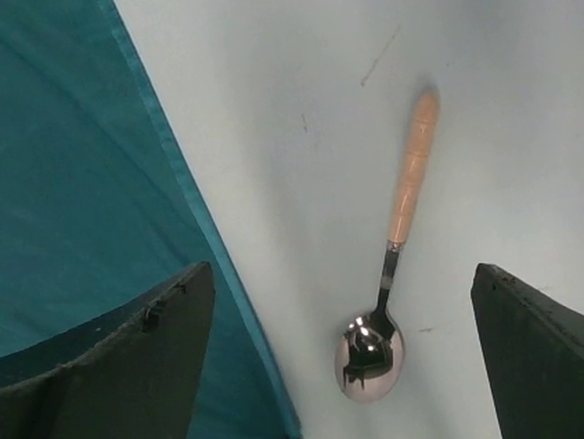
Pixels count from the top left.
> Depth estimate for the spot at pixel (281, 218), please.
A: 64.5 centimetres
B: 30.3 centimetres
B
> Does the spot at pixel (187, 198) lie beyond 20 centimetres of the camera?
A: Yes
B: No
A
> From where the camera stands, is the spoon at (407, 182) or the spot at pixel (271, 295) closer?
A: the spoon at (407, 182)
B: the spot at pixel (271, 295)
A
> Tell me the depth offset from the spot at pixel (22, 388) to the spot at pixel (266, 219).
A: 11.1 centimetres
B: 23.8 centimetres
B
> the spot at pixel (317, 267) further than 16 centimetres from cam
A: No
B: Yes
B
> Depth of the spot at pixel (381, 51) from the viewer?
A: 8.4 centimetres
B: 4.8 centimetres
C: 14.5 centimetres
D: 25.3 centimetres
D
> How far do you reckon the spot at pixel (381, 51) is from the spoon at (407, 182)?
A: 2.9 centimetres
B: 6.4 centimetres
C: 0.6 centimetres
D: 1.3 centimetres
B
